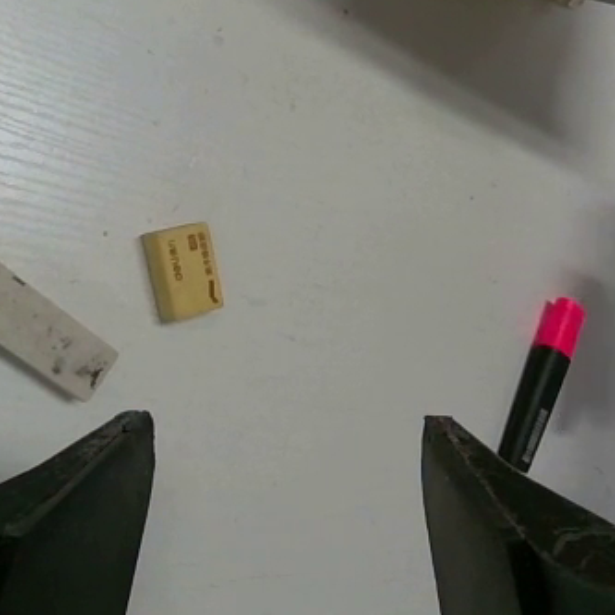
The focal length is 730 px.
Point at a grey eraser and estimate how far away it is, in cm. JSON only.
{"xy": [26, 327], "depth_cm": 22.6}
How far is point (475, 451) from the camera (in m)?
0.120
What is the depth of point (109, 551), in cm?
11.8
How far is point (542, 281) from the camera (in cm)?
43.2
